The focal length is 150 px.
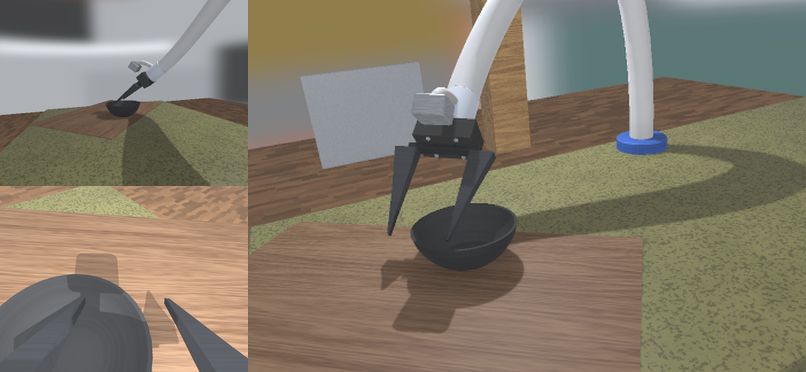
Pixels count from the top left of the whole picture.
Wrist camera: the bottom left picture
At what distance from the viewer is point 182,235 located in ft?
0.797

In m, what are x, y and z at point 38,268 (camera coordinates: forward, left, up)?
(0.188, 0.105, 0.013)

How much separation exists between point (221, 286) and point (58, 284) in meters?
0.183

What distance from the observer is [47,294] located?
13.4 centimetres

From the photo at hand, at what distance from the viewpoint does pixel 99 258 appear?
0.204m

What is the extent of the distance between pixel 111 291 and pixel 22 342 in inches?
3.20

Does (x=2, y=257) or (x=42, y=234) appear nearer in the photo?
(x=2, y=257)

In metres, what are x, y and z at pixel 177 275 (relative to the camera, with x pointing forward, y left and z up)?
(0.194, -0.067, 0.004)

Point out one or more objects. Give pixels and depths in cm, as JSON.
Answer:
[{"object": "bowl", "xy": [95, 332], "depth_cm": 14.3}]

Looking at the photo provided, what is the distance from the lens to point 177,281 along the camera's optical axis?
0.188 m

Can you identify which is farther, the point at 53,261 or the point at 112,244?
the point at 112,244

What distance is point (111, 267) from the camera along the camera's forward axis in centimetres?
19.6

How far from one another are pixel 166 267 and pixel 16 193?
2.460 meters

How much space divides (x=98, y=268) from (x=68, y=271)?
0.036m

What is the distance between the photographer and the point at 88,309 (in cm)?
14.7

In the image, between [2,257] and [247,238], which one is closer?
[2,257]

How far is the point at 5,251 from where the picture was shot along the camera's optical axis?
0.202m

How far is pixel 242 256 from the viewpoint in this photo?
8.72 inches
